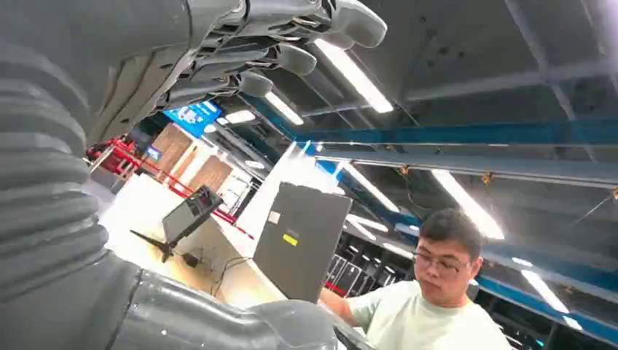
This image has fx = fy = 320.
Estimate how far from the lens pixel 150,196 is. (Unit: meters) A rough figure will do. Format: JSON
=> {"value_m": 1.6}
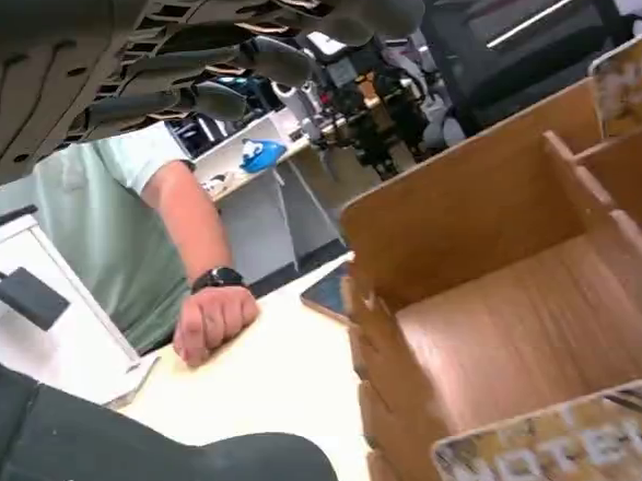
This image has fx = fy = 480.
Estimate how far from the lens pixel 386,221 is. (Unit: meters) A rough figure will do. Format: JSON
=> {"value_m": 0.2}
